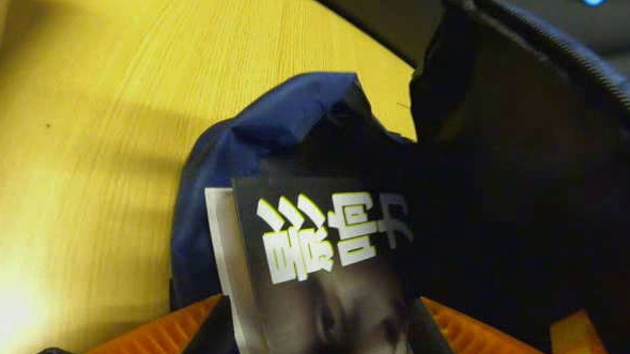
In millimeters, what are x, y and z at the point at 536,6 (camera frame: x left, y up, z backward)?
(-287, 251, -324)

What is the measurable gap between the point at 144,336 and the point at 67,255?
0.289ft

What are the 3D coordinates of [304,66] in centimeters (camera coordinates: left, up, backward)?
(1.2, 13.4, -35.1)

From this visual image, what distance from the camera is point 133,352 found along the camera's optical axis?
0.283 ft

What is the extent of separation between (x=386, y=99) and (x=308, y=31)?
14.6 cm

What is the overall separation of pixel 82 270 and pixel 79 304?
0.022 m

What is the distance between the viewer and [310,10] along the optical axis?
407 millimetres

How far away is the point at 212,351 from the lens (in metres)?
0.112

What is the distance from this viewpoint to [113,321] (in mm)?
148

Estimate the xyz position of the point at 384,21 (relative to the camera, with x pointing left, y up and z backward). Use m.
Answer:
(-0.099, 0.256, -0.443)

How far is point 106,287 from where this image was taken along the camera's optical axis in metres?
0.152

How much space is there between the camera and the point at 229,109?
26.0 centimetres

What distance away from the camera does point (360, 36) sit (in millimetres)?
465

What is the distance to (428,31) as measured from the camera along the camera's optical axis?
44.4cm

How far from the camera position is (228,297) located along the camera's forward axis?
140mm
